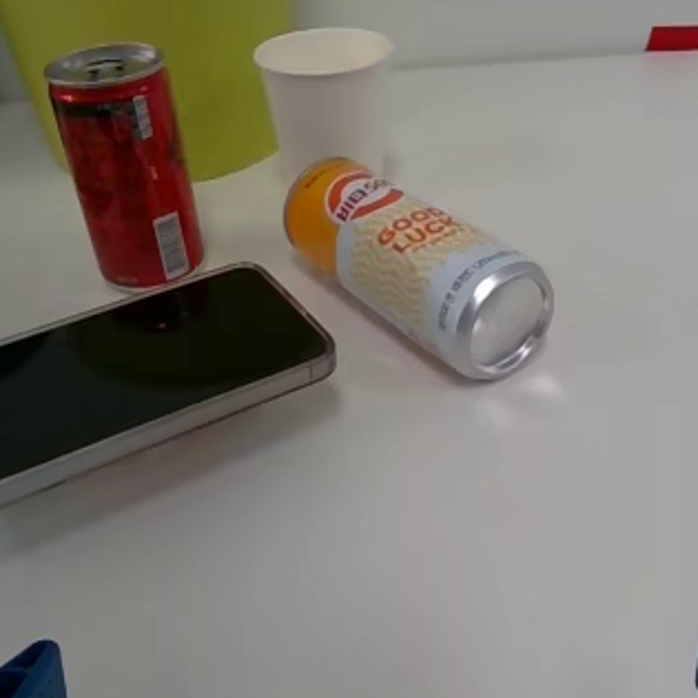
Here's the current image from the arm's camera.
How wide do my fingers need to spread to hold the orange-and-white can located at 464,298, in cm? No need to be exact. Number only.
5
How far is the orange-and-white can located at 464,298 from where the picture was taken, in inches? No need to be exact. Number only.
13
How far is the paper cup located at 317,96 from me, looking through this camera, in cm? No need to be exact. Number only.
43
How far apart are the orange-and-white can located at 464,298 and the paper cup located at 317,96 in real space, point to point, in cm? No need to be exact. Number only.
16
